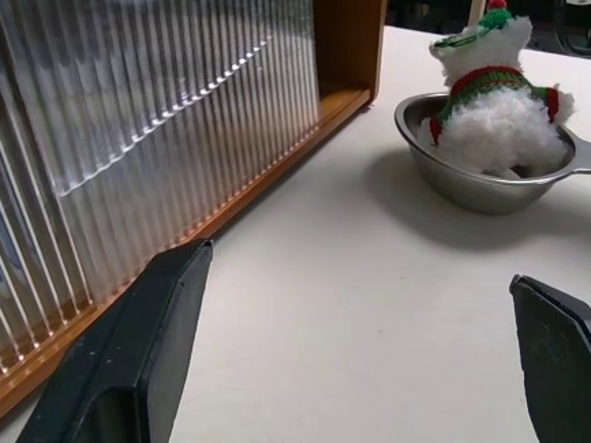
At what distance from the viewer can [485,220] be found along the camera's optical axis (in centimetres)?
36.7

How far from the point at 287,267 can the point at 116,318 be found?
251mm

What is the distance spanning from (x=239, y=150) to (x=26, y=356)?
0.166 m

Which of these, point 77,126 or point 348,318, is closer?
point 77,126

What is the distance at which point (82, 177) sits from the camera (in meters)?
0.235

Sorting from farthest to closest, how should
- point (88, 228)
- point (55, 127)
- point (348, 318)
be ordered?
point (348, 318)
point (88, 228)
point (55, 127)

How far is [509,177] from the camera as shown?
1.215ft

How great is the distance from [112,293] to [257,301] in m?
0.077

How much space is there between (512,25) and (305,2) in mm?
153

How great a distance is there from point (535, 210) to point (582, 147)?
0.054 m

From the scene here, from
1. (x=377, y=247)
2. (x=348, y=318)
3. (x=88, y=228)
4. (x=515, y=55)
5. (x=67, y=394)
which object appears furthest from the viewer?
(x=515, y=55)

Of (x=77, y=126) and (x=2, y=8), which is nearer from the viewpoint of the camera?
(x=2, y=8)

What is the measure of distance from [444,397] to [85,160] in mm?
195

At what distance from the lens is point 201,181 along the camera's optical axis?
12.28 inches

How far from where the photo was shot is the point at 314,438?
0.235 metres

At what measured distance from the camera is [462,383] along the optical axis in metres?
0.257

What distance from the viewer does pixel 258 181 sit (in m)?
0.367

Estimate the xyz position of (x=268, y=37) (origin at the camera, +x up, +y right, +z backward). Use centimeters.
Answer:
(11.1, -1.6, -32.8)

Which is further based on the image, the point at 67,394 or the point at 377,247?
the point at 377,247

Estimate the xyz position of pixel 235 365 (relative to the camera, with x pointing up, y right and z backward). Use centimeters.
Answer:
(-7.2, -3.0, -26.8)

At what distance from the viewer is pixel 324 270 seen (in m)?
0.326

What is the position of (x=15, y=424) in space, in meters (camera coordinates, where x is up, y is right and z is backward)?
(-0.090, -0.123, -0.240)

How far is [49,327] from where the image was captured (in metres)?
0.245
